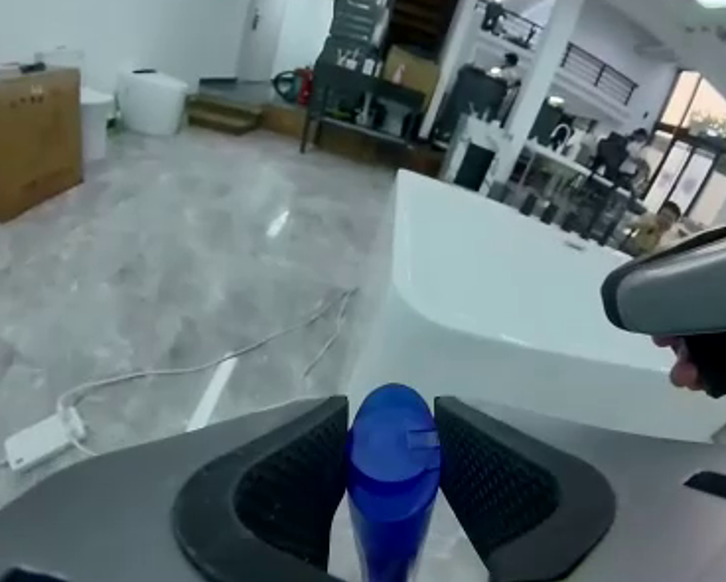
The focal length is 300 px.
Could you estimate how far the spot at pixel (375, 168) is from the camera?
9 feet
Assess if the spot at pixel (196, 192) is at a larger distance from the camera than the spot at pixel (511, 170). Reply YES or NO.
NO
Let me know the depth of the spot at pixel (444, 146).
10 feet
